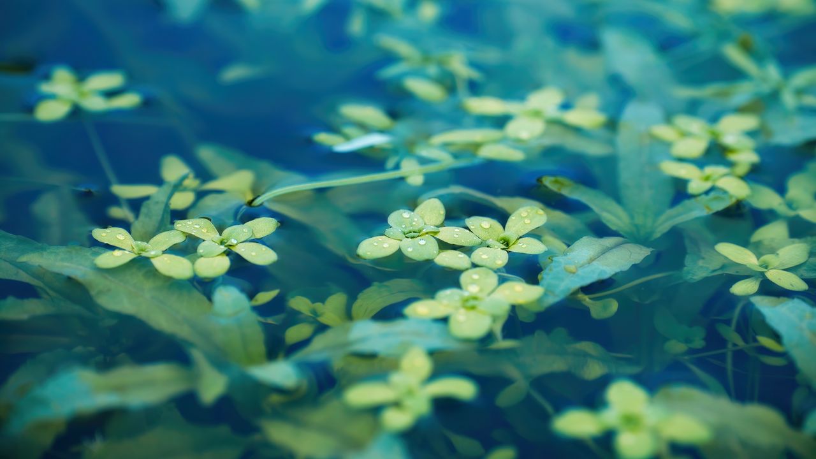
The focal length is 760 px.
The length of the curved stem at (364, 178) is what? (in centimetres) Just the number.
4.2

Quick one: depth of the green sprout at (539, 113)? (in centimetres) Just the number.
15.0

For a two-finger grasp, how wide is the green leaf at (152, 301)? (in centimetres) Just the number.
1.3

Nearer to camera: the green leaf at (152, 301), or the curved stem at (364, 178)?
green leaf

How far does the aquatic plant at (408, 391) lie from the point of view of this shot? (in centimetres) Just the number.
9.9

Need to know how long the aquatic plant at (408, 391) is before moving on. (in centimetres) Just the number.
1.7

